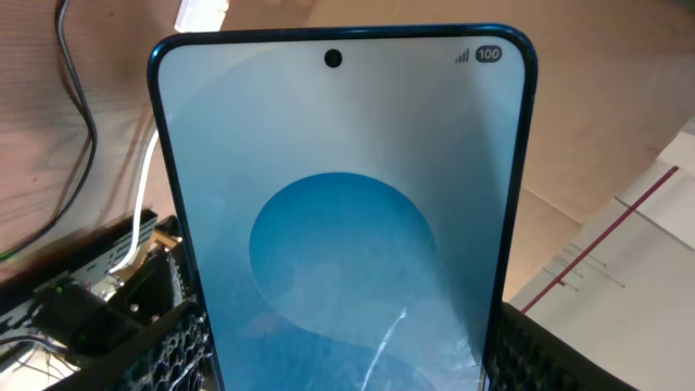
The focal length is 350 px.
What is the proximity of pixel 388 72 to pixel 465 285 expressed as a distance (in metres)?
0.05

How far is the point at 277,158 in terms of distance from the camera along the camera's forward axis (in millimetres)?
77

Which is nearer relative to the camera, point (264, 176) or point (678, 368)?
point (264, 176)

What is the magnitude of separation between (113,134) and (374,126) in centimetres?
45.8

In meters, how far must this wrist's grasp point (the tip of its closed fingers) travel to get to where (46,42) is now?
0.35

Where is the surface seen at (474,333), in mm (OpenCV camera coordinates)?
(32, 36, 91)

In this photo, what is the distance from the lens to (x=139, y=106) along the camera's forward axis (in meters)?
0.44

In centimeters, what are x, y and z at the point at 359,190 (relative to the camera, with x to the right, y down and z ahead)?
(0.2, -0.1, 7.9)

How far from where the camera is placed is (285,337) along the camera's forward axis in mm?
93

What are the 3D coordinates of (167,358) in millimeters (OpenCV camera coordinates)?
(-39, 35, 75)

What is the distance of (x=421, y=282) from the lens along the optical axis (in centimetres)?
8.6

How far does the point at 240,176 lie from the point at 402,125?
37mm

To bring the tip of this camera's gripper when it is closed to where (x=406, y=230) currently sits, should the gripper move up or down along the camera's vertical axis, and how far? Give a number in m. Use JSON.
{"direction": "up", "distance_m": 0.026}

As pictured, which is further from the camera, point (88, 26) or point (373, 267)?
point (88, 26)

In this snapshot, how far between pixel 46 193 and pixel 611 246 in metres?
3.74

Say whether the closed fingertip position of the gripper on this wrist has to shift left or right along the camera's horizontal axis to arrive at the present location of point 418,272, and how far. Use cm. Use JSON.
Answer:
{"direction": "right", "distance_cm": 1.8}

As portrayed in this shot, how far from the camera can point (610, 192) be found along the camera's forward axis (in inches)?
29.69

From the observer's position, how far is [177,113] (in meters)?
0.07

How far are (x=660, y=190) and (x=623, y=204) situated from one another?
259 mm

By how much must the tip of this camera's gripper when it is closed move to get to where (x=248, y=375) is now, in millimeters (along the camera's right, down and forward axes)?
(-27, 16, 2)

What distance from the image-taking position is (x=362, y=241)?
0.273 ft

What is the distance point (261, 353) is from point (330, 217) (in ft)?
0.14

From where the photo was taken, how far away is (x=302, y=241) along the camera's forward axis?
0.08m

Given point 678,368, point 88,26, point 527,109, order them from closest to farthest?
point 527,109
point 88,26
point 678,368

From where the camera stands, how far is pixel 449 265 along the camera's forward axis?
84 millimetres

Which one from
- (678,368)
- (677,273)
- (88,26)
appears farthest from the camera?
(677,273)

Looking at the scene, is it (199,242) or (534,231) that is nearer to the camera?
(199,242)
